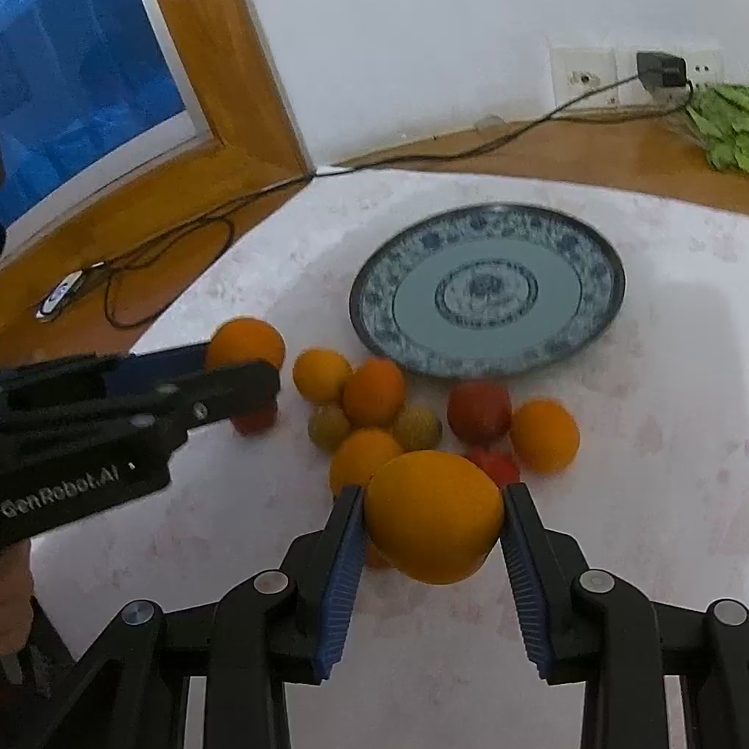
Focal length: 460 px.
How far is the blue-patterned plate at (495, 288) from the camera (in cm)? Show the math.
Physical span: about 17.4 cm
Opposite edges: (350, 302), (624, 279)
Span in pixels = sqrt((624 - 350)^2 + (302 - 279)^2) = 275 px
Depth = focal length * physical span / span in pixels = 460 * 17.4 / 275 = 29.1 cm
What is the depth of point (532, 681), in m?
0.149
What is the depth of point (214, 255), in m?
0.432
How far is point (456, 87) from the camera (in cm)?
47.8
